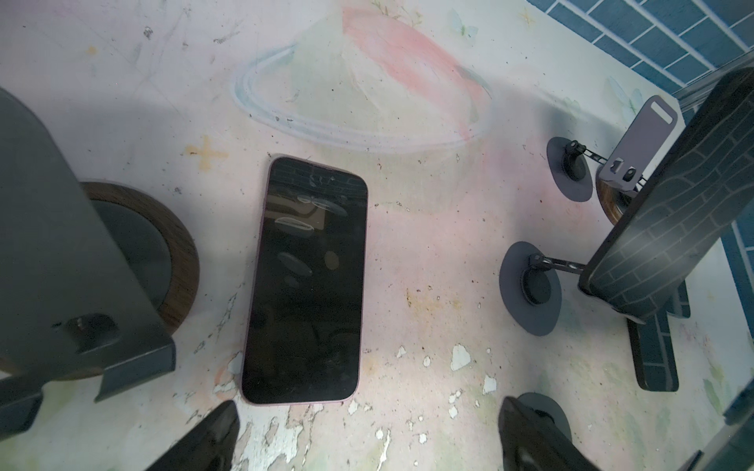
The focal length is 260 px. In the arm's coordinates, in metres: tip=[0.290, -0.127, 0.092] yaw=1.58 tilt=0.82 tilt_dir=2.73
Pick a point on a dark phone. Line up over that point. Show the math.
Dark phone: at (304, 322)
Where the gripper would land: (313, 379)
Offset right in the picture ≈ -0.008 m
Offset up in the picture ≈ 0.032 m
Picture right, in the arm's axes = (cos(yaw), sin(yaw)) = (cos(1.58), sin(1.58)) = (-0.009, 1.000)
Picture up, in the arm's axes = (-sin(yaw), cos(yaw)) = (-1.000, -0.009)
Move = offset right × picture right + offset up × picture up = -0.008 × (-0.009, 1.000) + 0.032 × (-1.000, -0.009) = (-0.032, -0.008) m
New position = tip + move = (0.290, -0.127) + (-0.032, -0.008) = (0.258, -0.135) m
Length of the move = √((-0.032)² + (-0.008)²) = 0.033 m
Lined up already (within 0.02 m)? 0.033 ≥ 0.02, so no
